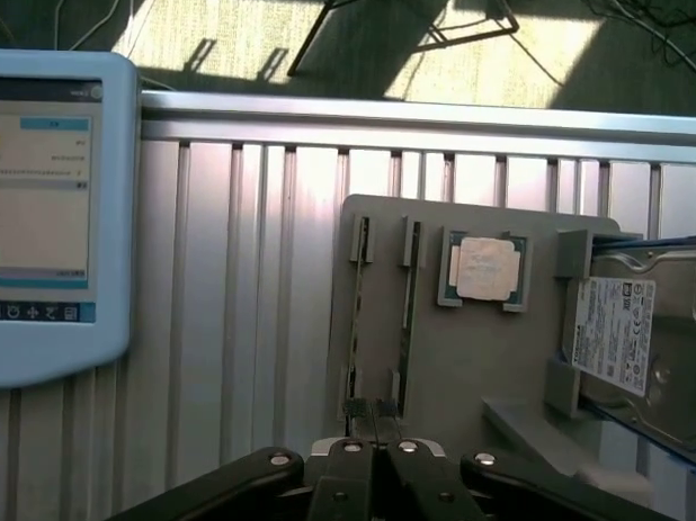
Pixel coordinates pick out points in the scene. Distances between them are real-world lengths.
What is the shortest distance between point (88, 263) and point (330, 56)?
41.11 inches

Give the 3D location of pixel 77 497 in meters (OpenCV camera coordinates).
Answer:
(-0.203, 0.178, 0.326)

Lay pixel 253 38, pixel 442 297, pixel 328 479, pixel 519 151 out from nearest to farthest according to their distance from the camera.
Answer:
pixel 328 479 < pixel 442 297 < pixel 519 151 < pixel 253 38

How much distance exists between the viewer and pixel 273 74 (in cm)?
117.4

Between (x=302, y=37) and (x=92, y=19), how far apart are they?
0.564m

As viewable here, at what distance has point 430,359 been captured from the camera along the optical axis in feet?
1.064

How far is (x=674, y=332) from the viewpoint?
0.216 m

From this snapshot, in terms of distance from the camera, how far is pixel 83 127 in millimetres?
295

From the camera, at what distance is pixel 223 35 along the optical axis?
1.178m

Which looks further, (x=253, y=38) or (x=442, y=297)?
(x=253, y=38)

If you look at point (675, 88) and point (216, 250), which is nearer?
point (216, 250)

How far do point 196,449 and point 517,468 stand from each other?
293mm

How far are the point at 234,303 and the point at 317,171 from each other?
0.116 metres

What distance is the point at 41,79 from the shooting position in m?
0.295

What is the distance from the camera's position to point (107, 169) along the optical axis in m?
0.294

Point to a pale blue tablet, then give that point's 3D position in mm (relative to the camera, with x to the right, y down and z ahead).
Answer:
(42, 213), at (-207, -32, 296)

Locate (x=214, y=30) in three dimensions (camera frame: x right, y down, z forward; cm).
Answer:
(-35.7, -61.5, 117.9)

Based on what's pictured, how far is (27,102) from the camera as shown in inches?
11.64
